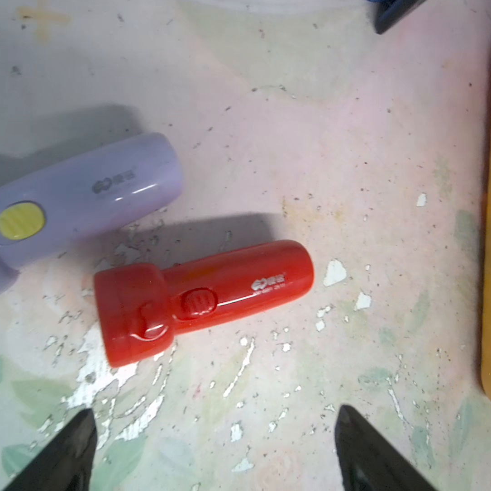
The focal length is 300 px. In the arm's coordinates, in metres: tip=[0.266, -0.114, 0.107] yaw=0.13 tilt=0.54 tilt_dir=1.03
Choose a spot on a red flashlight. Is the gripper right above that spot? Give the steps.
Red flashlight: pixel (203, 297)
Spot straight below the gripper: (174, 342)
Gap right in the image ≈ 0.015 m
Gap up in the image ≈ 0.019 m
Image right, in the arm's axes = (cos(yaw), sin(yaw)) = (cos(0.13), sin(0.13)) = (0.992, 0.130)
Image up, in the arm's axes = (-sin(yaw), cos(yaw)) = (-0.130, 0.992)
Move = gap right × image right + gap up × image up = 0.015 × (0.992, 0.130) + 0.019 × (-0.130, 0.992) = (0.012, 0.021) m
Target = tip + move = (0.266, -0.114) + (0.012, 0.021) = (0.278, -0.093) m
Length of the move = √(0.012² + 0.021²) = 0.024 m
Lined up (within 0.02 m)? 0.024 ≥ 0.02, so no
